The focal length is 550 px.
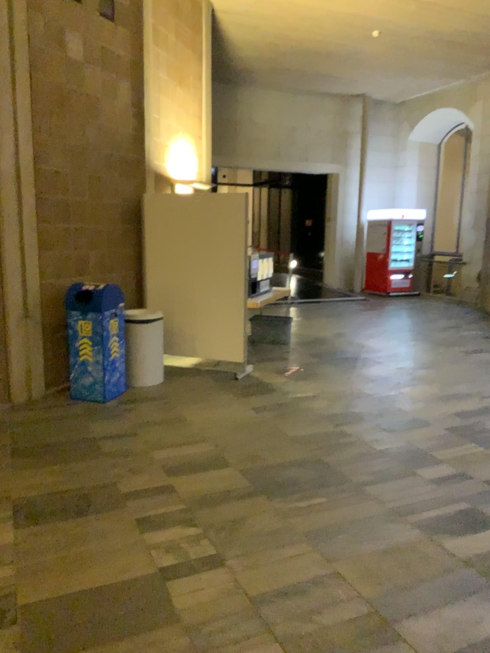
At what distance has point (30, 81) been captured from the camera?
4.56m

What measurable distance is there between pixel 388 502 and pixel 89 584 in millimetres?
1689

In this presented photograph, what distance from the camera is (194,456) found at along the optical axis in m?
3.74

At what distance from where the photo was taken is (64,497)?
313cm

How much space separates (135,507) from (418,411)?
2646 mm

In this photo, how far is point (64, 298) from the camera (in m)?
5.00

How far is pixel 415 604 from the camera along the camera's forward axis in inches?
89.6

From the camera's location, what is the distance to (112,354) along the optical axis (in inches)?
192

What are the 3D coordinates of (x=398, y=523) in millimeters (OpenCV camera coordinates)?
(826, 1092, 2926)

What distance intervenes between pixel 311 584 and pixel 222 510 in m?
0.75

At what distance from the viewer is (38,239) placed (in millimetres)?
4820

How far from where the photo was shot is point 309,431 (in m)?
4.24

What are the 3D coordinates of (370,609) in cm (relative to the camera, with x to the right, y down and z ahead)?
(52, 119, 224)

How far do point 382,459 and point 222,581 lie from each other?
170 centimetres

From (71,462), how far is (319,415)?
2.01 m

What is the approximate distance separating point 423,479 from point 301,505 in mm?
880

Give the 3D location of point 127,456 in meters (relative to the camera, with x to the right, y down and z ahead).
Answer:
(-0.79, 0.94, 3.73)

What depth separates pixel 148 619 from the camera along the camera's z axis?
218 centimetres
